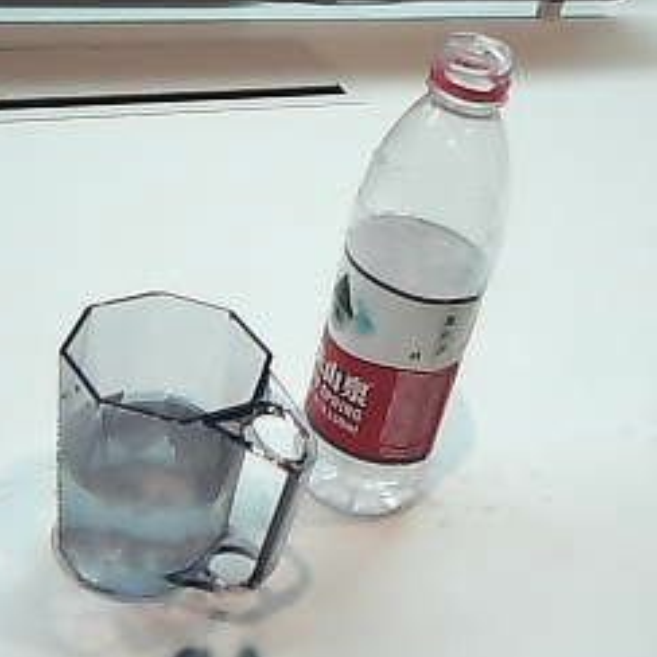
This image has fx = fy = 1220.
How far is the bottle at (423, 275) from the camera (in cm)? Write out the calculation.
Physical size ≈ 6.1 cm
Endpoints: (344, 254), (484, 292)
Size in the image = sqrt((484 - 344)^2 + (292 - 254)^2) = 145 px
Distance from the camera = focal length * physical size / size in the image = 1220 * 6.1 / 145 = 51.3 cm
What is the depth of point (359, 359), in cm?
52.8
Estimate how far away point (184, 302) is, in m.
0.51
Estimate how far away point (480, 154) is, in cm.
48.9
